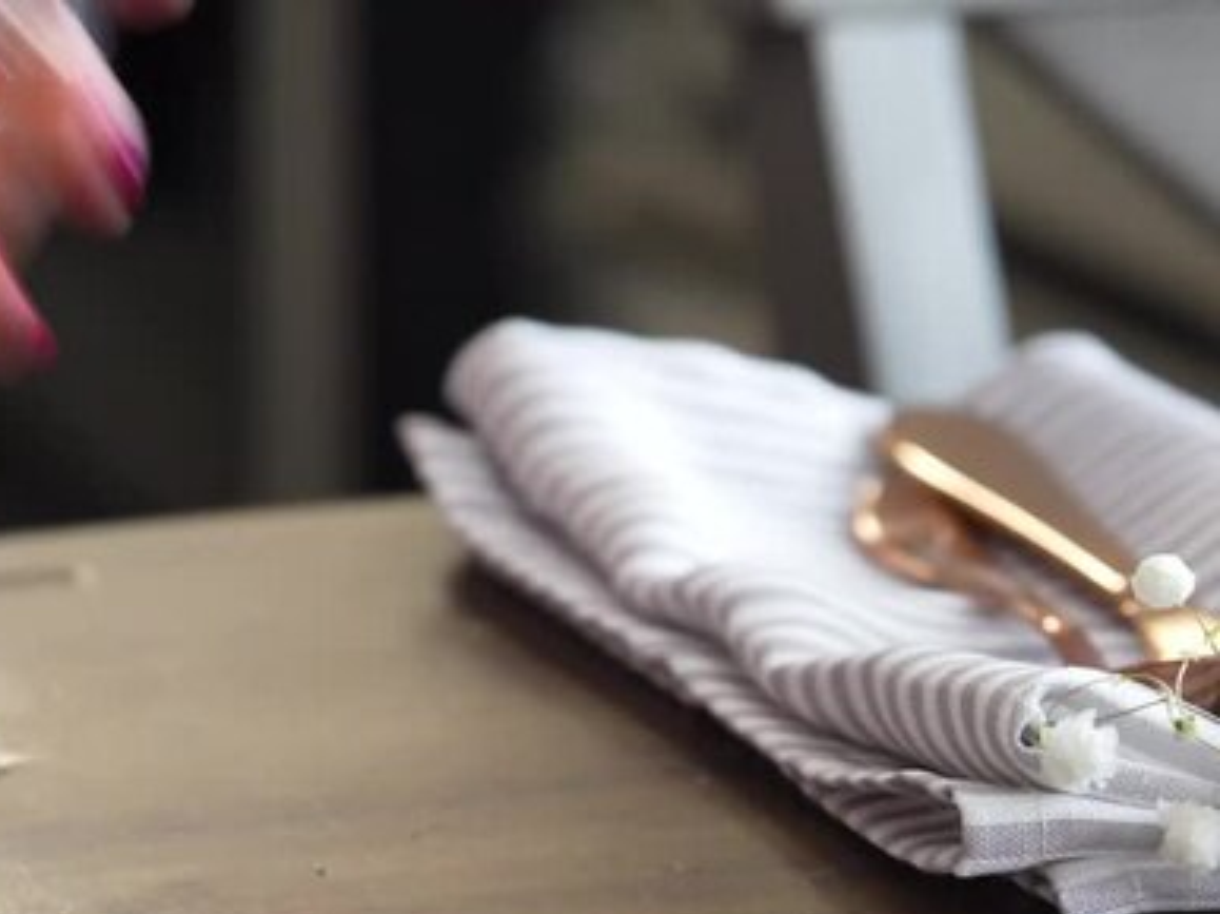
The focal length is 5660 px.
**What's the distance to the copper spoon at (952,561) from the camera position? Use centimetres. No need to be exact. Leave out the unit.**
111

